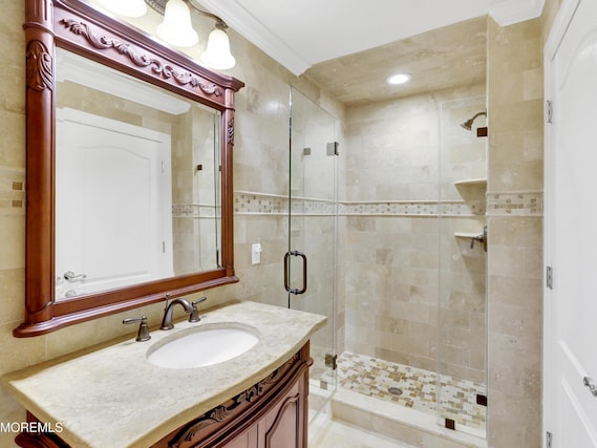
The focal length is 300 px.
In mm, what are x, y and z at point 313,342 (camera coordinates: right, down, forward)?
(101, 825, 2098)

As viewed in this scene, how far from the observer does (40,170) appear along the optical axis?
2.93ft

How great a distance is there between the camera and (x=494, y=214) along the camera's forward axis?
1623 mm

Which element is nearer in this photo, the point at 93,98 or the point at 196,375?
the point at 196,375

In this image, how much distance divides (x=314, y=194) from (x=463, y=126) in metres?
1.24

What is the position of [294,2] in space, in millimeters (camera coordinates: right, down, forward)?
(-22, -1131, 1539)

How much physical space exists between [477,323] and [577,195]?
1.63m

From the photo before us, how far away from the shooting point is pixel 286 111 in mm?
2069

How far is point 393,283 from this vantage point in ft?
9.21

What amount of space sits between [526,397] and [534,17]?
76.5 inches

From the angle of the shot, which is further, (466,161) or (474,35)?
(466,161)

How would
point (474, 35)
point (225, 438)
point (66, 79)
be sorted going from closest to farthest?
point (225, 438), point (66, 79), point (474, 35)

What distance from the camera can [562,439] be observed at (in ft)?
4.09

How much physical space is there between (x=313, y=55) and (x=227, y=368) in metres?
1.98

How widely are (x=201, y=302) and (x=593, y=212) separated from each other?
1.50 meters

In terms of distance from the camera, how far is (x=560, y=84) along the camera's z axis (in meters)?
1.28

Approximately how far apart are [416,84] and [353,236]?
1438 millimetres

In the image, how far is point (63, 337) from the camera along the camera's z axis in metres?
0.96

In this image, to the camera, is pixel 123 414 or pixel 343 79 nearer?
pixel 123 414

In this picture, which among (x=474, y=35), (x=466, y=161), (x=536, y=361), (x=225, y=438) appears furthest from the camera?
(x=466, y=161)

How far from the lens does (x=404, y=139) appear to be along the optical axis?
274 cm

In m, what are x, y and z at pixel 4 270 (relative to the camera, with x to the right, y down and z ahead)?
(-0.84, 0.13, 0.85)

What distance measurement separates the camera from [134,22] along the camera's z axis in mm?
1197
